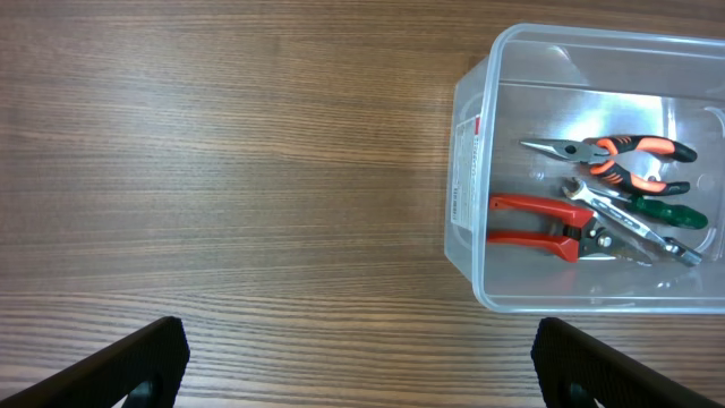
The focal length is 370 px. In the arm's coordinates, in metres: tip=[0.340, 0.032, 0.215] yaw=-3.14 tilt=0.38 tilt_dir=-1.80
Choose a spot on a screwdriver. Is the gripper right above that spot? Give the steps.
Screwdriver: at (677, 214)
Going straight down, the gripper lands at: (339, 219)
Offset right in the picture ≈ 0.319 m
Offset up in the picture ≈ 0.004 m
Picture right, in the arm's axes = (cos(yaw), sin(yaw)) = (cos(-3.14), sin(-3.14)) = (-1.000, -0.002)
Picture up, in the arm's axes = (-sin(yaw), cos(yaw)) = (0.002, -1.000)
Move = offset right × picture right + offset up × picture up = 0.319 × (-1.000, -0.002) + 0.004 × (0.002, -1.000) = (-0.319, -0.005) m
New position = tip + move = (0.340, 0.032) + (-0.319, -0.005) = (0.021, 0.027) m
Distance to move = √((-0.319)² + (-0.005)²) = 0.319 m
Lined up (within 0.02 m)? 0.319 ≥ 0.02, so no
